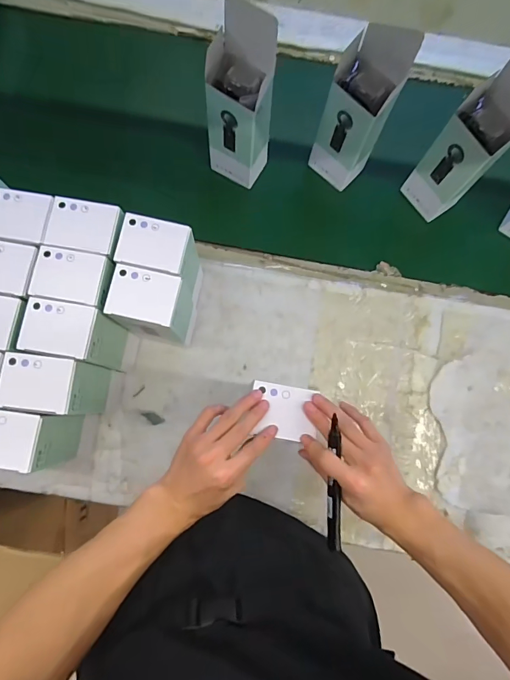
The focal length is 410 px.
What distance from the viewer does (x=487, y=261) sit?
772 millimetres

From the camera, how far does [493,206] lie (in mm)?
715

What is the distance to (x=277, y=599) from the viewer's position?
1.227 feet

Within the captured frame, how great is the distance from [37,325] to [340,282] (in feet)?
1.511

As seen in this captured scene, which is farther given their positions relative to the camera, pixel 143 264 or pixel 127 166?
pixel 127 166

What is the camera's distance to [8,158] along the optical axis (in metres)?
0.718

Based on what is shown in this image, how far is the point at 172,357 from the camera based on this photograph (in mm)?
653

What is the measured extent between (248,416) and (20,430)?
0.250 m

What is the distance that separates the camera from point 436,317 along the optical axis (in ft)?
2.250

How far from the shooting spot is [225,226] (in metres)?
0.853

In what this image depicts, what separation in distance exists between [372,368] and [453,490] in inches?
8.93

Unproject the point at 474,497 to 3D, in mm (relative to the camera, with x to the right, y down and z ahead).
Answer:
(346, 249, 645)

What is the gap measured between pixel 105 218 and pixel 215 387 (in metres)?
0.298

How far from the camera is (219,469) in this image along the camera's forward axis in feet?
1.329

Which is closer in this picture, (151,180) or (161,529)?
(161,529)

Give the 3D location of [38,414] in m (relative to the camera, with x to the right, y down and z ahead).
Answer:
(-0.240, 0.083, 0.454)

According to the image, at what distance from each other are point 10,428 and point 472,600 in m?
0.496

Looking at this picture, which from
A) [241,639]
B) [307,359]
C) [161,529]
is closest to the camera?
[241,639]

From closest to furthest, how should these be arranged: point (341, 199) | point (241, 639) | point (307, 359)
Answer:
1. point (241, 639)
2. point (307, 359)
3. point (341, 199)

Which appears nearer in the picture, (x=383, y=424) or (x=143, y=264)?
(x=143, y=264)

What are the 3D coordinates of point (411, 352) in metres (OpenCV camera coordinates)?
(0.259, 0.021, 0.674)

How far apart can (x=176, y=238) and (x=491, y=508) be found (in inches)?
24.85

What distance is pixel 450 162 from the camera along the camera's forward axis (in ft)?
2.000
